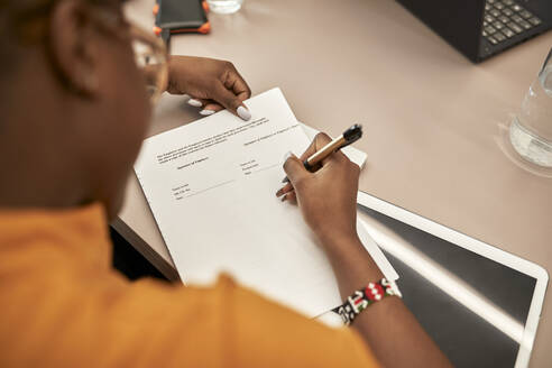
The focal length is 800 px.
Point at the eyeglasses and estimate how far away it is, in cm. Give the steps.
Location: (143, 53)
Endpoints: (102, 8), (166, 86)
Apparent size = √((166 − 102)² + (86 − 8)²) = 101 px
Real size ≈ 9.1 cm
Distance = focal length × real size ÷ apparent size = 800 × 9.1 ÷ 101 = 72.1 cm
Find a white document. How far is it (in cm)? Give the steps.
Location: (238, 205)
Endpoints: (180, 127), (319, 313)
Apparent size = √((319 − 180)² + (313 − 127)²) = 232 px
Real size ≈ 25.6 cm
Distance = focal length × real size ÷ apparent size = 800 × 25.6 ÷ 232 = 88.3 cm
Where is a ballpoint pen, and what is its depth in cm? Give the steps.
Location: (332, 147)
Endpoints: (282, 182), (361, 127)
Apparent size = √((361 − 282)² + (182 − 127)²) = 96 px
Real size ≈ 10.4 cm
Distance = focal length × real size ÷ apparent size = 800 × 10.4 ÷ 96 = 86.7 cm
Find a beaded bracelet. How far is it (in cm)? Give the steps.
Location: (366, 299)
Endpoints: (339, 314), (394, 283)
Apparent size = √((394 − 339)² + (314 − 283)²) = 63 px
Real size ≈ 6.4 cm
Distance = focal length × real size ÷ apparent size = 800 × 6.4 ÷ 63 = 81.3 cm
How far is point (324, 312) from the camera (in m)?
0.822
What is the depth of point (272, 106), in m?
0.965
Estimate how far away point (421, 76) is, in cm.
101.0
